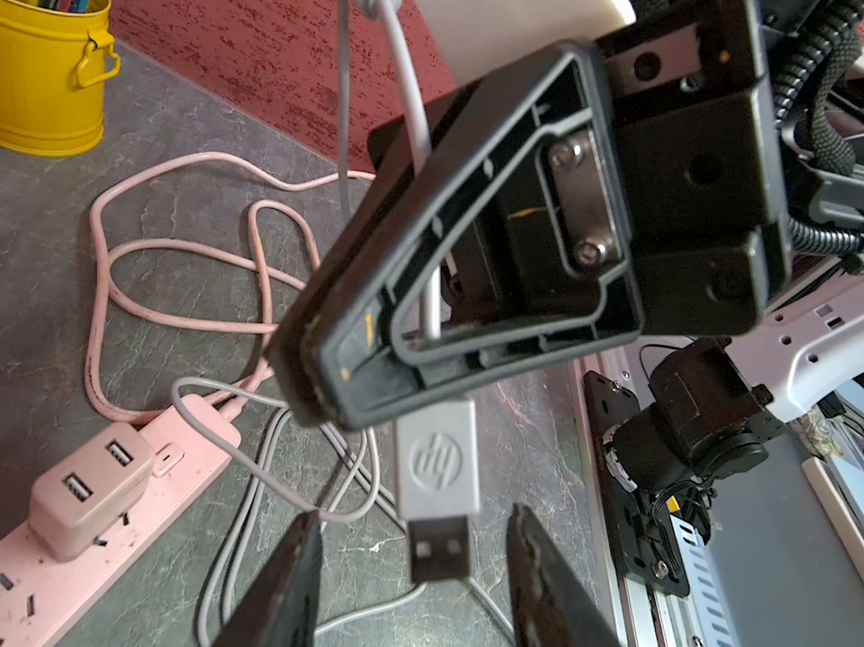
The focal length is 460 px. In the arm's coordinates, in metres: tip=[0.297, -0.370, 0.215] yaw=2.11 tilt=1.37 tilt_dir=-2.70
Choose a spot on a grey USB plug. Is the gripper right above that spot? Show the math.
Grey USB plug: at (436, 466)
Where the gripper would land: (414, 529)
Offset right in the picture: about -0.004 m
Offset up in the picture: about 0.003 m
Picture right, in the arm's axes = (cos(yaw), sin(yaw)) = (cos(2.11), sin(2.11)) = (-0.513, 0.858)
Picture up, in the arm's axes = (-sin(yaw), cos(yaw)) = (-0.858, -0.513)
Move = offset right * picture right + offset up * picture up = -0.004 * (-0.513, 0.858) + 0.003 * (-0.858, -0.513) = (-0.001, -0.005) m
New position = tip + move = (0.297, -0.370) + (-0.001, -0.005) = (0.296, -0.375) m
Distance to move = sqrt((-0.001)^2 + (-0.005)^2) = 0.005 m
Lined up (within 0.02 m)? 0.005 < 0.02, so yes
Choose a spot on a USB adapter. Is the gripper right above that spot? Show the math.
USB adapter: at (90, 487)
Where the gripper would land: (414, 529)
Offset right in the picture: about -0.084 m
Offset up in the picture: about 0.049 m
Picture right, in the arm's axes = (cos(yaw), sin(yaw)) = (cos(2.11), sin(2.11)) = (-0.513, 0.858)
Picture up, in the arm's axes = (-sin(yaw), cos(yaw)) = (-0.858, -0.513)
Move = offset right * picture right + offset up * picture up = -0.084 * (-0.513, 0.858) + 0.049 * (-0.858, -0.513) = (0.001, -0.097) m
New position = tip + move = (0.297, -0.370) + (0.001, -0.097) = (0.298, -0.467) m
Distance to move = sqrt(0.001^2 + (-0.097)^2) = 0.097 m
Lined up (within 0.02 m)? 0.097 >= 0.02, so no
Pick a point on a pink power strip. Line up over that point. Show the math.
Pink power strip: at (50, 578)
Where the gripper would land: (414, 529)
Offset right in the picture: about -0.090 m
Offset up in the picture: about 0.031 m (measured parallel to the ground, though from here the point appears below the landing spot)
Picture right, in the arm's axes = (cos(yaw), sin(yaw)) = (cos(2.11), sin(2.11)) = (-0.513, 0.858)
Picture up, in the arm's axes = (-sin(yaw), cos(yaw)) = (-0.858, -0.513)
Move = offset right * picture right + offset up * picture up = -0.090 * (-0.513, 0.858) + 0.031 * (-0.858, -0.513) = (0.020, -0.093) m
New position = tip + move = (0.297, -0.370) + (0.020, -0.093) = (0.317, -0.463) m
Distance to move = sqrt(0.020^2 + (-0.093)^2) = 0.095 m
Already lined up (within 0.02 m)? 0.095 >= 0.02, so no
